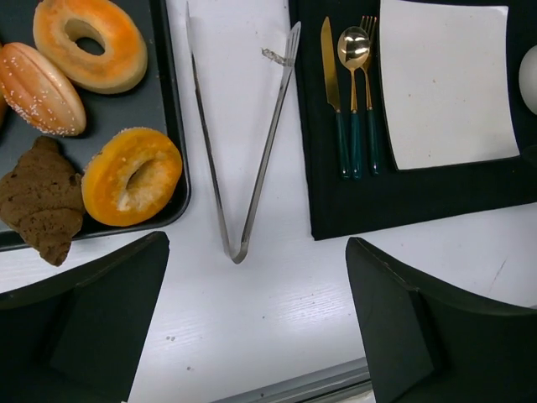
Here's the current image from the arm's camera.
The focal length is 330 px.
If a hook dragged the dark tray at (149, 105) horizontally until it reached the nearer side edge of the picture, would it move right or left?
left
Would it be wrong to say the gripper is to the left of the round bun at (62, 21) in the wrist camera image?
yes
